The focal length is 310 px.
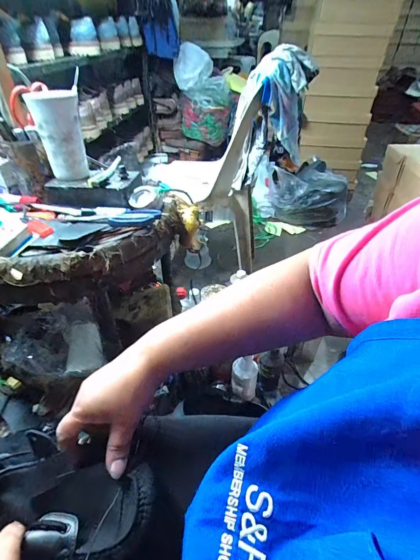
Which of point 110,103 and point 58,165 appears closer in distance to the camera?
point 58,165

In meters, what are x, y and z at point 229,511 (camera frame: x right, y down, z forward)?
(0.012, 0.137, 0.184)

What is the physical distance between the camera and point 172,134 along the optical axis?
1.763 m

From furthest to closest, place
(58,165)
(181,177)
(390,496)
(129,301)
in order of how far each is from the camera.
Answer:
(181,177)
(129,301)
(58,165)
(390,496)

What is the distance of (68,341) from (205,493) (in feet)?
1.582

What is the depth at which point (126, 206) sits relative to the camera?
0.556 m

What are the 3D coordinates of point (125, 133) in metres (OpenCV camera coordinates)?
(-0.385, -0.663, 1.411)

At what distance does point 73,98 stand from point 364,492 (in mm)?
626

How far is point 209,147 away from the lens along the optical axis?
1835mm

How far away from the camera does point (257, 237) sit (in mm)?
1585

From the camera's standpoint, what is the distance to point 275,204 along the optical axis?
1658 mm

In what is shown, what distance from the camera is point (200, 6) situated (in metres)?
2.207

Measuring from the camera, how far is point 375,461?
0.156 meters

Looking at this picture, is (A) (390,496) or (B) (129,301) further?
(B) (129,301)

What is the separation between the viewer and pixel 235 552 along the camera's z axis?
6.81 inches

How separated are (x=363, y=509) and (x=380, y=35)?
74.60 inches

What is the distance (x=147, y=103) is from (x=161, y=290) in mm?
1341

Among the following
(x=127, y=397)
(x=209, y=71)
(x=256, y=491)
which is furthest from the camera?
(x=209, y=71)

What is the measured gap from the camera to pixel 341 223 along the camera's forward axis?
166.3cm

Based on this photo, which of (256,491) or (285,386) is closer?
(256,491)

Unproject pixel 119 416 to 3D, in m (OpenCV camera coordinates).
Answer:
(-0.089, 0.135, 0.308)

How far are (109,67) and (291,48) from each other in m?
0.926

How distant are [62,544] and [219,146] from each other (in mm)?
1882
